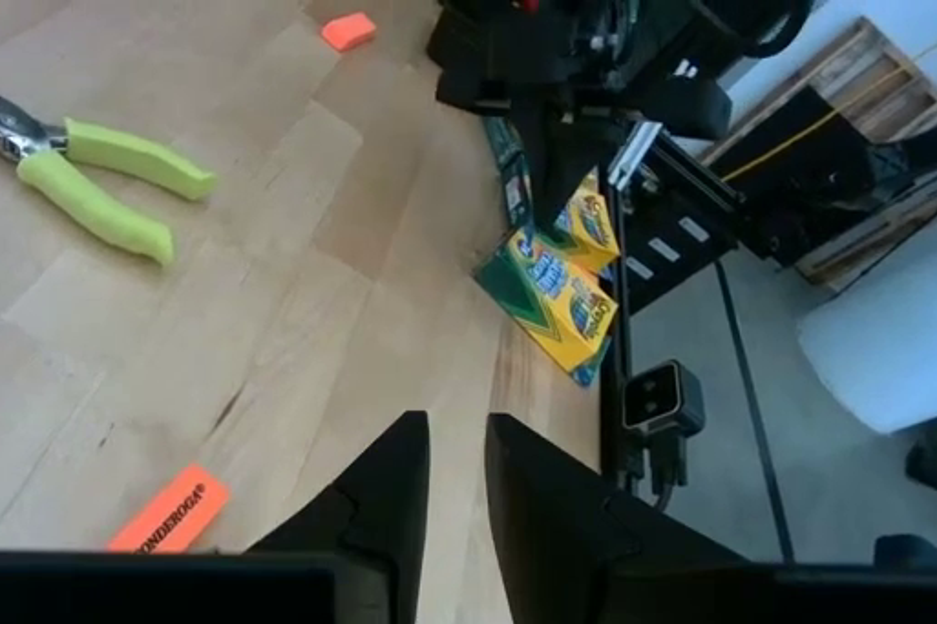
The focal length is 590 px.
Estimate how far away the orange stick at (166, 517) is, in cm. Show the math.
True span ≈ 2.2 cm
Opposite edges: (150, 501), (191, 542)
Span in the image = √((191 - 150)² + (542 - 501)²) = 58 px
Distance from the camera = focal length · true span / span in the image = 590 · 2.2 / 58 = 22.4 cm
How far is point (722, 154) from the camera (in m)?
3.097
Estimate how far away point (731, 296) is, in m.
2.954
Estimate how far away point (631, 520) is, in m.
0.065
